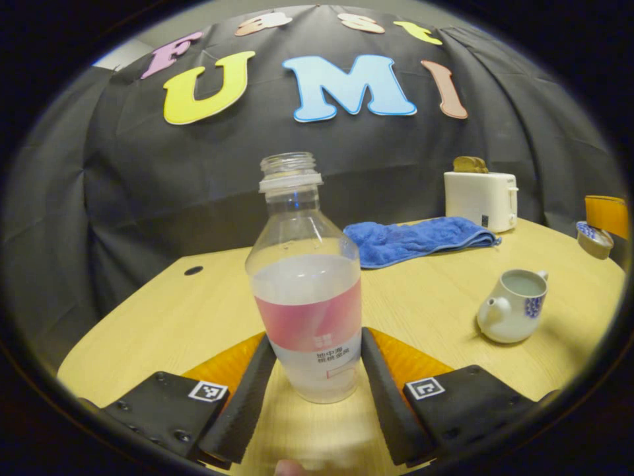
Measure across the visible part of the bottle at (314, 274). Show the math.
True size ≈ 5.6 cm
Opposite edges: (253, 293), (358, 262)
Size in the image = √((358 - 253)² + (293 - 262)²) = 109 px
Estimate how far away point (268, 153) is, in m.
0.52
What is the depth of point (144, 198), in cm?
54.1
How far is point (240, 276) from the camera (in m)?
0.44
